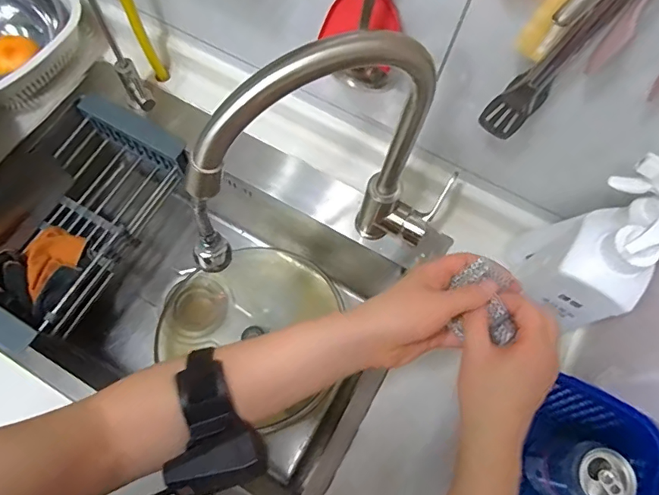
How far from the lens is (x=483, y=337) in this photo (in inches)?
14.91

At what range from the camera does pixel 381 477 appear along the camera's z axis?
22.50 inches

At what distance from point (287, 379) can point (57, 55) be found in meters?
0.643

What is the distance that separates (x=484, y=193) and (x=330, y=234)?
254 millimetres

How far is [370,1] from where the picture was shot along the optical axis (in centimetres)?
44.7

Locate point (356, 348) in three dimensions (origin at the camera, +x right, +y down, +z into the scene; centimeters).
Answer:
(2.0, 7.7, 36.5)

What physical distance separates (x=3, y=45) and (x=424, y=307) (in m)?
0.730

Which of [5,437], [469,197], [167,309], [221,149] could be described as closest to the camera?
[5,437]

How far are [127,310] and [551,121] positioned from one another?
700 millimetres

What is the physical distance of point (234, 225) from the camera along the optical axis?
866mm

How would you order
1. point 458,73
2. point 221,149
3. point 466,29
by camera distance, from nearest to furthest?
point 221,149 → point 466,29 → point 458,73

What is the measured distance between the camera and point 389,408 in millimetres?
603

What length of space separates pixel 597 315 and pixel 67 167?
2.542ft

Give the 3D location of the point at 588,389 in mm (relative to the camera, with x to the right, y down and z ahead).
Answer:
(275, 151, 522)

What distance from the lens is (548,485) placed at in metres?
0.532

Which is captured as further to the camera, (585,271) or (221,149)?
(585,271)

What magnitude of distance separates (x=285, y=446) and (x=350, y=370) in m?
0.438

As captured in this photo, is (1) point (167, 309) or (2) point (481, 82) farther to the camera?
(1) point (167, 309)

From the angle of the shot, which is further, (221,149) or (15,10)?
(15,10)

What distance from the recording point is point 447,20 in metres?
0.475

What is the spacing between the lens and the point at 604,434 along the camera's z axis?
56.9cm

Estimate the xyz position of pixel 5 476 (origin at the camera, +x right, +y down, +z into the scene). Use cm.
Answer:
(-18.5, 13.1, 26.2)

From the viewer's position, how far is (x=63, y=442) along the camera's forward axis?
0.950 ft
